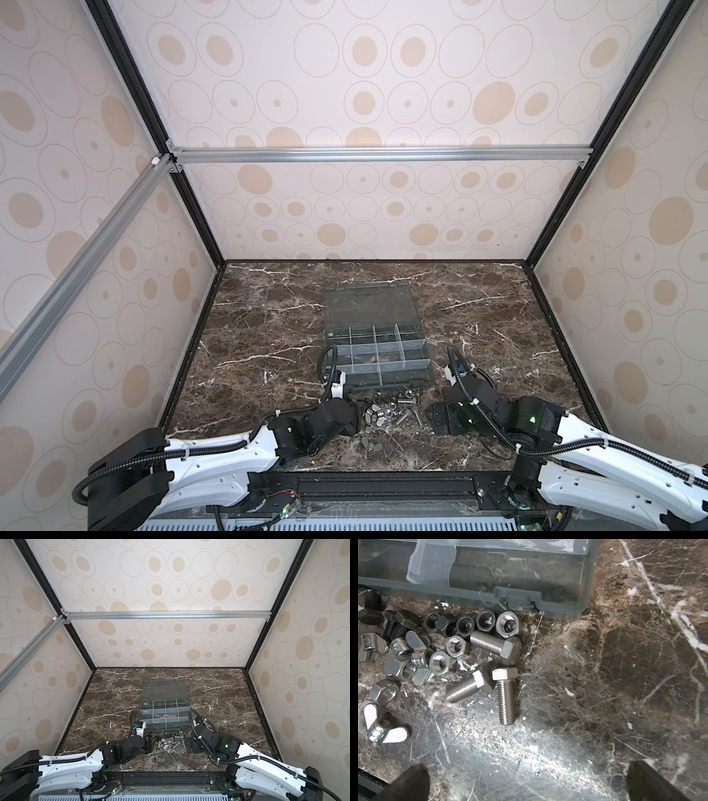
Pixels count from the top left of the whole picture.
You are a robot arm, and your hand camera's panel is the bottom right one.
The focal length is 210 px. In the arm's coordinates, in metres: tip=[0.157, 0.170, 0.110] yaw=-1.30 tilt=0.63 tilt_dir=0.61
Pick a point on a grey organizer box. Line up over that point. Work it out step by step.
Grey organizer box: at (457, 577)
Spot straight below the gripper: (553, 725)
Offset right in the picture: about -0.101 m
Offset up in the picture: about 0.145 m
Picture right, in the arm's axes = (cos(yaw), sin(yaw)) = (cos(-1.30), sin(-1.30)) = (0.267, -0.964)
Picture up, in the arm's axes = (-sin(yaw), cos(yaw)) = (0.964, 0.267)
Move = offset right * picture right + offset up * picture up = -0.101 * (0.267, -0.964) + 0.145 * (0.964, 0.267) = (0.113, 0.136) m
Goal = tip + move = (0.157, 0.170) + (0.113, 0.136) = (0.270, 0.306) m
Distance to move = sqrt(0.113^2 + 0.136^2) = 0.177 m
Lined up to begin with (within 0.02 m)? 0.177 >= 0.02, so no
